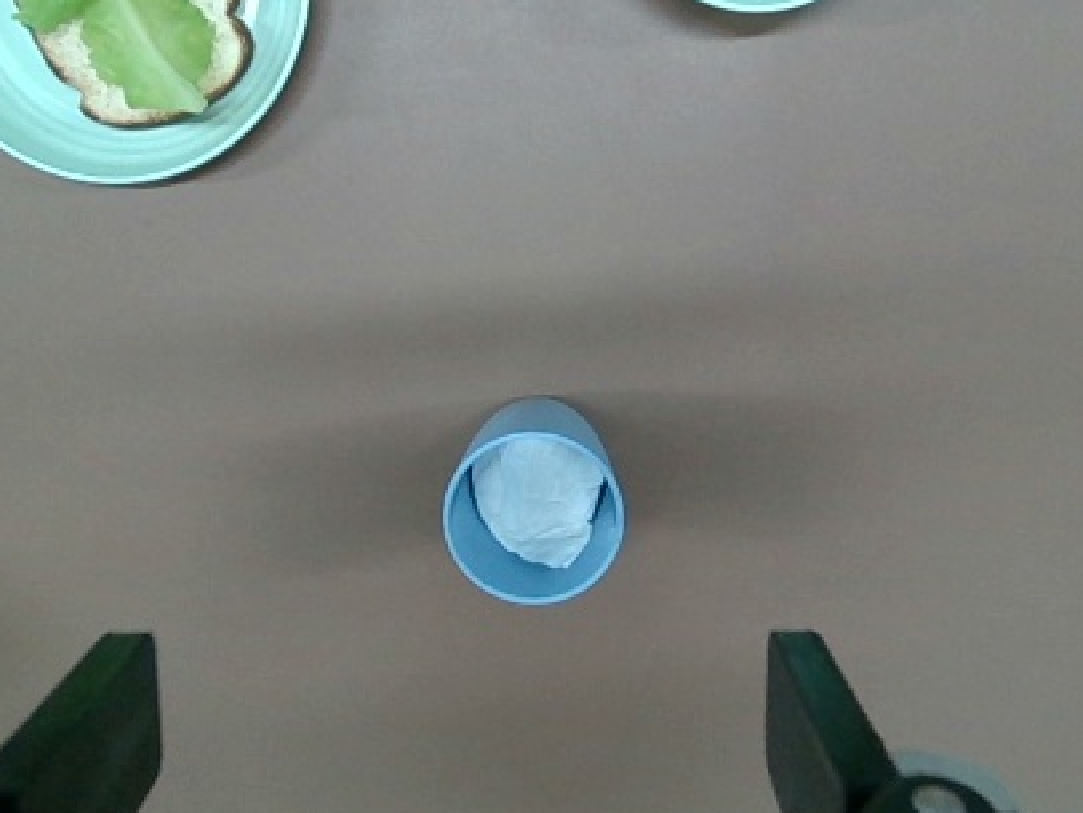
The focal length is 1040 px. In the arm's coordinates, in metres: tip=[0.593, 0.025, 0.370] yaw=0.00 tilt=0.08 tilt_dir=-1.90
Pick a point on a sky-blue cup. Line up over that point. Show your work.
Sky-blue cup: at (489, 566)
Spot straight below the gripper: (531, 264)
Error right in the picture ≈ -0.019 m
Error up in the picture ≈ -0.126 m
Picture right, in the arm's axes = (cos(yaw), sin(yaw)) = (cos(0.00), sin(0.00)) = (1.000, 0.000)
Picture up, in the arm's axes = (-sin(yaw), cos(yaw)) = (0.000, 1.000)
Move = error right * picture right + error up * picture up = -0.019 * (1.000, 0.000) + (-0.126) * (0.000, 1.000) = (-0.019, -0.126) m
Target = tip + move = (0.593, 0.025) + (-0.019, -0.126) = (0.574, -0.101) m
Distance to move = sqrt((-0.019)^2 + (-0.126)^2) = 0.127 m
Lined up already (within 0.02 m)? 0.127 >= 0.02, so no
